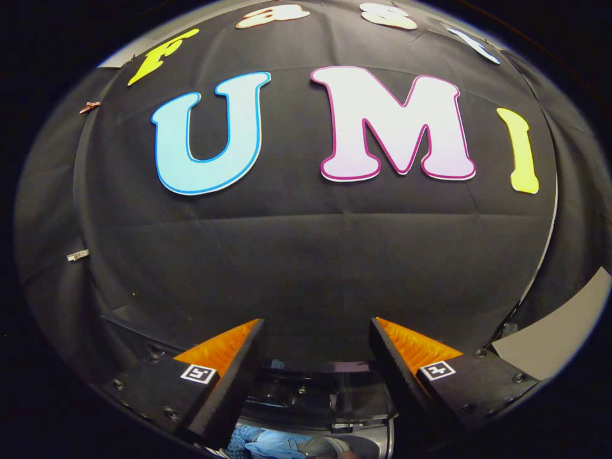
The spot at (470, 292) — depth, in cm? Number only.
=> 40.7
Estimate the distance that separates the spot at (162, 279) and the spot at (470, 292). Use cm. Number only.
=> 85.1
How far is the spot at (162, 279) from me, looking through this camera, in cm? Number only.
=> 47.6
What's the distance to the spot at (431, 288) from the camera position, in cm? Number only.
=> 41.6
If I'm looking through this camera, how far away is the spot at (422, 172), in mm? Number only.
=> 365
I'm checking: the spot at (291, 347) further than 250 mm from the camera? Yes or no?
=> yes
